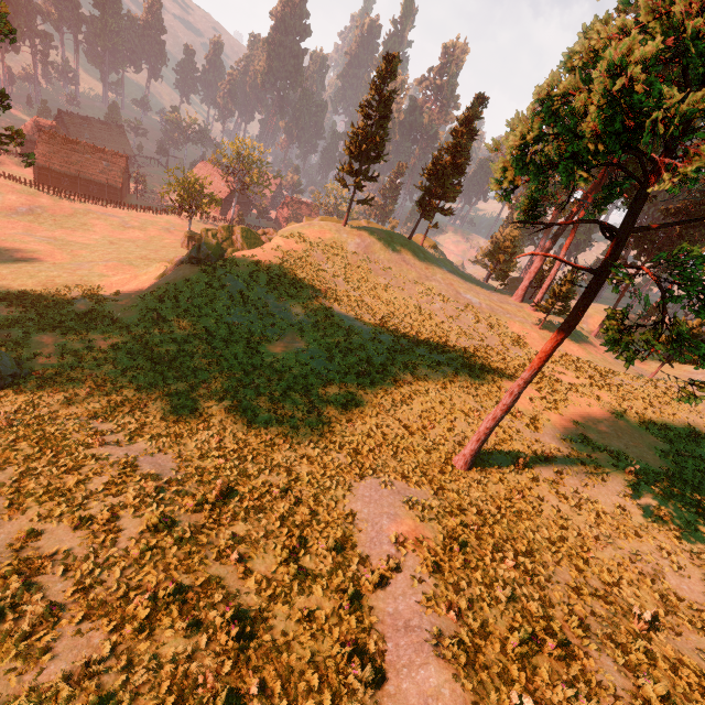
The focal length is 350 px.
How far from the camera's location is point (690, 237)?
46.0 meters

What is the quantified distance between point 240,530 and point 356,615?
4.60m

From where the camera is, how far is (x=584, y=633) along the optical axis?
31.8ft

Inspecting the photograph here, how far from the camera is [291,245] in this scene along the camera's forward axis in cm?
3625

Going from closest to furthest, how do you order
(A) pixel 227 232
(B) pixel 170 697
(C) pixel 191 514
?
(B) pixel 170 697
(C) pixel 191 514
(A) pixel 227 232

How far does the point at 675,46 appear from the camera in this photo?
7.83 metres

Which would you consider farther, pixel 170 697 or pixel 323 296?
pixel 323 296

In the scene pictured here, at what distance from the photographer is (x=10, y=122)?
74.4 metres

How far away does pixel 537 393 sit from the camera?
936 inches

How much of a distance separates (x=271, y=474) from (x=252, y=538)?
387cm

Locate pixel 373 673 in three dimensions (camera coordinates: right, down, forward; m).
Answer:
(0.49, 7.37, 8.09)

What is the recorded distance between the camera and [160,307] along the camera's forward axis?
26.5m

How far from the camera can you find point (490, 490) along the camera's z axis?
15898mm

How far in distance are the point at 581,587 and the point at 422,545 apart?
17.7 feet

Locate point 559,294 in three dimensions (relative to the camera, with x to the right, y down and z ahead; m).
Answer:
(20.76, -5.81, 35.44)

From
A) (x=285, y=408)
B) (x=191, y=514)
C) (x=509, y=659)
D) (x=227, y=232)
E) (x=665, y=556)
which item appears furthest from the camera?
(x=227, y=232)

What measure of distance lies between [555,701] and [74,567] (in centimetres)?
1208

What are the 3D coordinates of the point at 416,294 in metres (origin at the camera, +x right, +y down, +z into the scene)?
(6.79, -6.09, 37.12)

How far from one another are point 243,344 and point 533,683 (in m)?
21.5

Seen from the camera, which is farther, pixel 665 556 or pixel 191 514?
pixel 665 556

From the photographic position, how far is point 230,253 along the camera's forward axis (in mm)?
31406

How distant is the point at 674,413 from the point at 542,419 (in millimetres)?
11344

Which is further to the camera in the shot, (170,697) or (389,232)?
(389,232)
